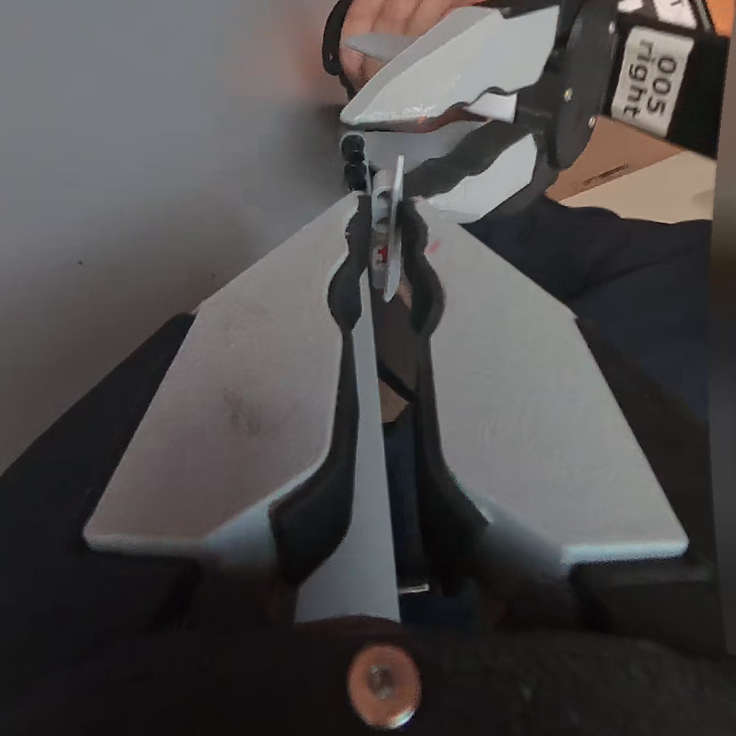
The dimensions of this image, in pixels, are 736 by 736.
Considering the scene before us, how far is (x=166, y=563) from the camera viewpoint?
68 millimetres

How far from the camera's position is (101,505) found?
7.3 cm

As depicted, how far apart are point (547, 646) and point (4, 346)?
4.24 inches

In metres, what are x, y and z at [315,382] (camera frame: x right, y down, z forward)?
(-0.007, 0.001, 0.085)

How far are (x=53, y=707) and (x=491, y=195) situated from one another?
0.637 feet

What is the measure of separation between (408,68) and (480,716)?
150 millimetres

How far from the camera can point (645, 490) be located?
0.237 ft

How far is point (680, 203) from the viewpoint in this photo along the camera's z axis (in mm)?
2710

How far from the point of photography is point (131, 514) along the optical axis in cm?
7.2

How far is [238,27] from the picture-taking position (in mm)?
253

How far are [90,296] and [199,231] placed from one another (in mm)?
53

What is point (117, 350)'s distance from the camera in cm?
14.3

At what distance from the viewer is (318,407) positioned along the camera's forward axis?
0.082 metres

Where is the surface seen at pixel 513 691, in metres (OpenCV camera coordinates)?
(0.012, 0.025, 0.055)

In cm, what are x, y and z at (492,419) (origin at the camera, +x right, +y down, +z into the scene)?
(1.6, 0.6, 8.0)

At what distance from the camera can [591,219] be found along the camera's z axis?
0.439 metres
